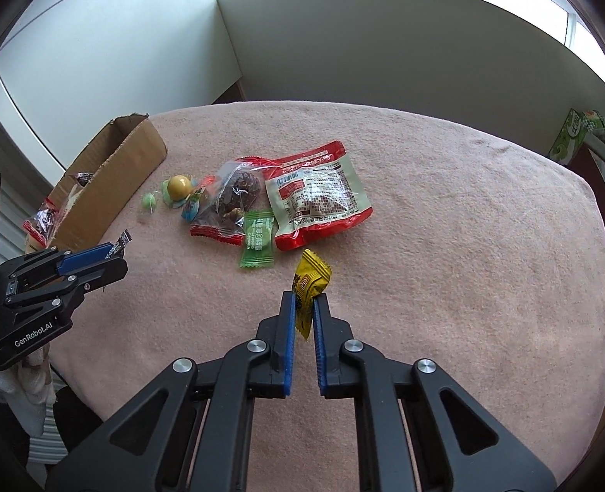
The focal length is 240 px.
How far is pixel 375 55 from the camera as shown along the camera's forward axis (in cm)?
47.5

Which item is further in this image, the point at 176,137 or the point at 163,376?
the point at 176,137

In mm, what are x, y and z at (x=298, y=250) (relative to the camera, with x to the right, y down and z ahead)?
(-3, 3, 171)

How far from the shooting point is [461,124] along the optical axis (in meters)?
0.55

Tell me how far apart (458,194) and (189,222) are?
241 mm

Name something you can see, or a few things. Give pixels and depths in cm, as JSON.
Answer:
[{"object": "yellow candy wrapper", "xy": [313, 280], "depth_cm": 11.8}]

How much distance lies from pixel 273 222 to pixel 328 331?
115mm

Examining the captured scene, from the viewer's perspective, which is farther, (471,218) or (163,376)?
(471,218)

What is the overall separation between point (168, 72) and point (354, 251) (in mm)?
610

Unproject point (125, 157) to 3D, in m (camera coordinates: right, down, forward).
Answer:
(-0.203, -0.100, 0.203)

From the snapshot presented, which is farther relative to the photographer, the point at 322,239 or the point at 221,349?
the point at 322,239

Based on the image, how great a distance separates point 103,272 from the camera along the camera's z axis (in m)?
0.12

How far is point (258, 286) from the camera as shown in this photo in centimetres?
16.2

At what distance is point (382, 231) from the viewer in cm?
16.7

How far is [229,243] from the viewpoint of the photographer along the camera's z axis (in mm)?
182

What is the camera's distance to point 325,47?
1.627ft

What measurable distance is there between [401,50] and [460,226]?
588 mm

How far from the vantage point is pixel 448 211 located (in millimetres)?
166
